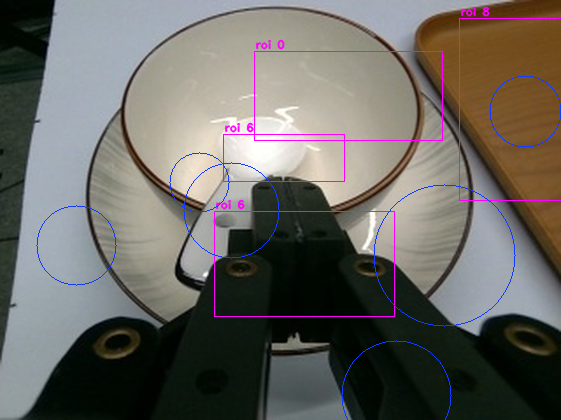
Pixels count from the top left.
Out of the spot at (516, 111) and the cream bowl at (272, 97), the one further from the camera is the spot at (516, 111).
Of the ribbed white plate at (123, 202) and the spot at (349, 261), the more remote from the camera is the ribbed white plate at (123, 202).
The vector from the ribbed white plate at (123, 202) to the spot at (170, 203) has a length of 62 millimeters.
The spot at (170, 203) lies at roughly 132 millimeters from the camera.
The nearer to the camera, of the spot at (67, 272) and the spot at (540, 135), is the spot at (67, 272).
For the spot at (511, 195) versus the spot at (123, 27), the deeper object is the spot at (123, 27).
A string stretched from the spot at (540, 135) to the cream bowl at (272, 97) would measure 157 millimeters.
